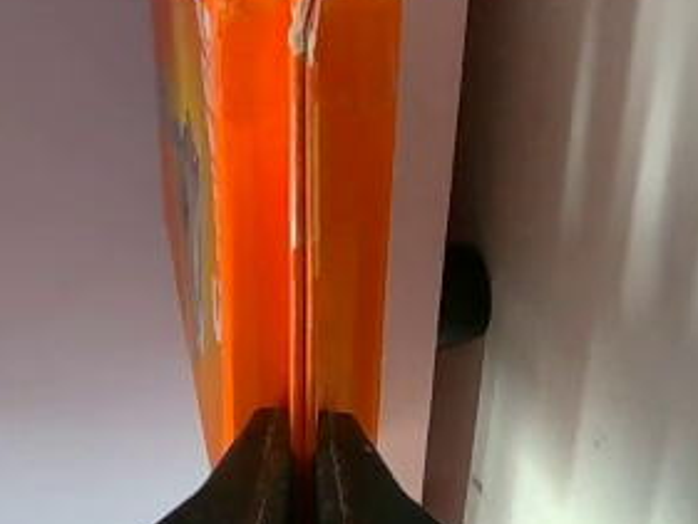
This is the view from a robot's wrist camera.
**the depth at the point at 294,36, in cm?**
11.6

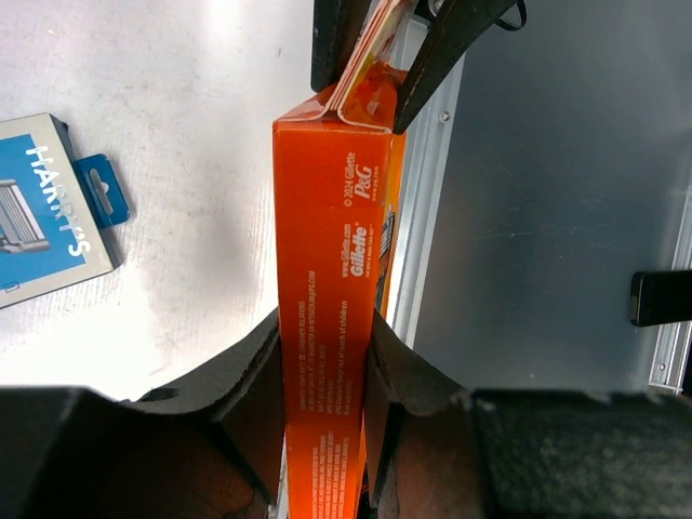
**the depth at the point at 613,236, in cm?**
55.2

